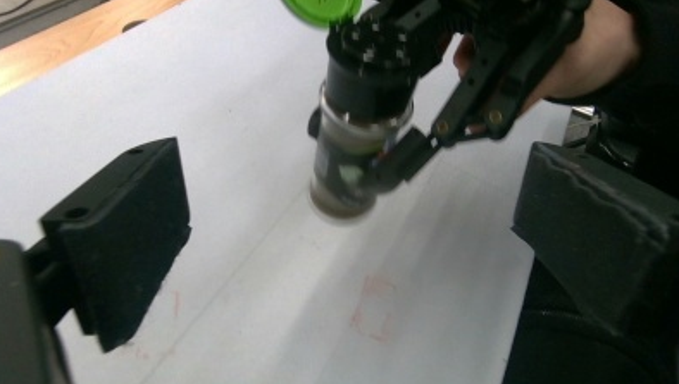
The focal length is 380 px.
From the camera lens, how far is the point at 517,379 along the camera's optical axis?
0.261 metres

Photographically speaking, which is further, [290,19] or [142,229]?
[290,19]

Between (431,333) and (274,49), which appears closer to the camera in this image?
(431,333)

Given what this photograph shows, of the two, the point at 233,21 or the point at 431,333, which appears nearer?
the point at 431,333

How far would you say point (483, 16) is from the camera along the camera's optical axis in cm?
16.7

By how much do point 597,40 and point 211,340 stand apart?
284 millimetres

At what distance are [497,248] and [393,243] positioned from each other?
0.092 metres

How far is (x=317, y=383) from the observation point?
0.242 meters

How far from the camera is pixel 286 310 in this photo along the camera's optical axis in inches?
10.50

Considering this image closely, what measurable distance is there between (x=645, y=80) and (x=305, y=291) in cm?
24.8

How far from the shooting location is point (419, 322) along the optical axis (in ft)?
0.905

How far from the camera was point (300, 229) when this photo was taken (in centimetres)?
30.8

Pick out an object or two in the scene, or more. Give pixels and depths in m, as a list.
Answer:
- jar [355, 148]: 0.168 m

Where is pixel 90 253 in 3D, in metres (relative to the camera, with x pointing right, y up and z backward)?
(-0.043, -0.011, -0.062)

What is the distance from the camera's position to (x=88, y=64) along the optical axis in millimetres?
388

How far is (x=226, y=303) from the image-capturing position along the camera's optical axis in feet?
0.863

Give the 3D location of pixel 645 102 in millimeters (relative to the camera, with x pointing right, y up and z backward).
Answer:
(185, 54, -230)

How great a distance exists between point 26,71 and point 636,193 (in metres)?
0.522
